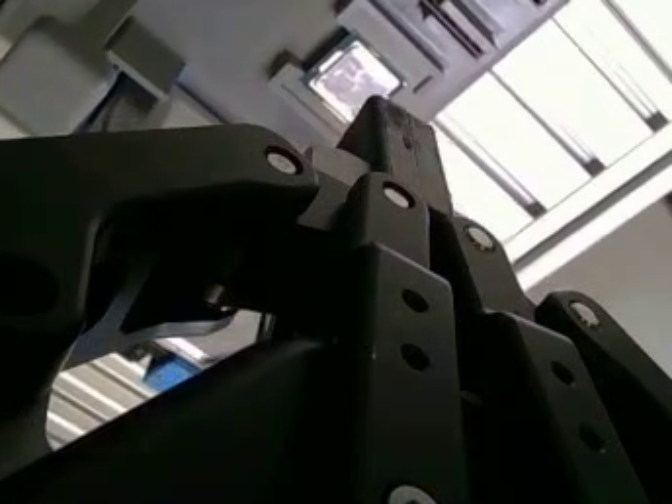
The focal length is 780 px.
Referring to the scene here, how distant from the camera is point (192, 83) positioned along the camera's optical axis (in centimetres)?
37.7

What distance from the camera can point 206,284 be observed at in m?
0.110

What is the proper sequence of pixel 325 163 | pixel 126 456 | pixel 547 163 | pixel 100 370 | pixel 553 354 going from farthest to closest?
pixel 100 370 > pixel 547 163 > pixel 325 163 > pixel 553 354 > pixel 126 456

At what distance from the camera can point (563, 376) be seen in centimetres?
9.4

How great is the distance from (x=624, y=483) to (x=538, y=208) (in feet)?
1.172

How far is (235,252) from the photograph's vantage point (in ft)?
0.362

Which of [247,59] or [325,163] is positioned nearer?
[325,163]

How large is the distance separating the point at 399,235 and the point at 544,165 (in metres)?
0.317

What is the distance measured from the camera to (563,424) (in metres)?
0.083

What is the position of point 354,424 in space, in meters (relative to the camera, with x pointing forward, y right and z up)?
(0.074, 0.002, -0.016)

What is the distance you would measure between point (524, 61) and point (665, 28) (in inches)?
2.69

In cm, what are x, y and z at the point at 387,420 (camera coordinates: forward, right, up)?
(7.5, 0.5, -1.6)

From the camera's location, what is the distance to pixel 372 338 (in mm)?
85

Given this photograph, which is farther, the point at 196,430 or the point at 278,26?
the point at 278,26

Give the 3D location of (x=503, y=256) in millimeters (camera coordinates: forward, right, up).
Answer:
(123, 27, -1)

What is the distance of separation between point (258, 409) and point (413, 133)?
0.085m

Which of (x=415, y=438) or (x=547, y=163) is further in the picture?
(x=547, y=163)

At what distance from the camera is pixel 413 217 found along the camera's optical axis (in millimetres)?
117

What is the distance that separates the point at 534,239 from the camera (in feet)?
1.428

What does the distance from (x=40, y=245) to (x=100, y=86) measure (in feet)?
0.557

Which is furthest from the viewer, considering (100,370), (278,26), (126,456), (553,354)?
(100,370)

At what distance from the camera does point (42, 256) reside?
3.02 inches

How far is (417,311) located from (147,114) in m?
0.277
